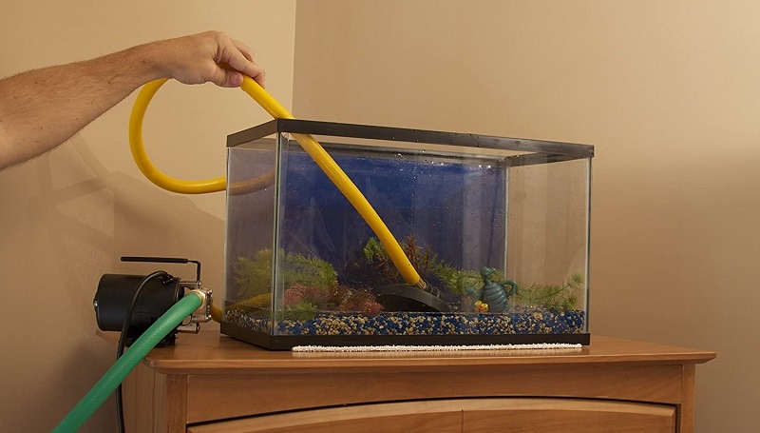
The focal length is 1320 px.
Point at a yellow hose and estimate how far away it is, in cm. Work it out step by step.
Pixel: (306, 146)
Edges: (132, 111), (426, 285)
Apparent size = sqrt((426 - 132)**2 + (285 - 111)**2) = 342 px
Actual size ~ 47.4 cm
Depth = focal length * actual size / apparent size = 1320 * 47.4 / 342 = 182.9 cm
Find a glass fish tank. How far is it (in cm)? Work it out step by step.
Pixel: (403, 236)
Edges: (226, 233), (588, 242)
Apparent size = sqrt((588 - 226)**2 + (242 - 233)**2) = 362 px
Actual size ~ 50.8 cm
Depth = focal length * actual size / apparent size = 1320 * 50.8 / 362 = 185.2 cm
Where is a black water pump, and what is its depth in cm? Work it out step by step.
Pixel: (145, 300)
Edges: (93, 305), (210, 293)
Apparent size = sqrt((210 - 93)**2 + (305 - 293)**2) = 118 px
Actual size ~ 15.9 cm
Depth = focal length * actual size / apparent size = 1320 * 15.9 / 118 = 177.9 cm
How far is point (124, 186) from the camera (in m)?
2.164
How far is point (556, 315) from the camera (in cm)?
192.3
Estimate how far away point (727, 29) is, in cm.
209.6
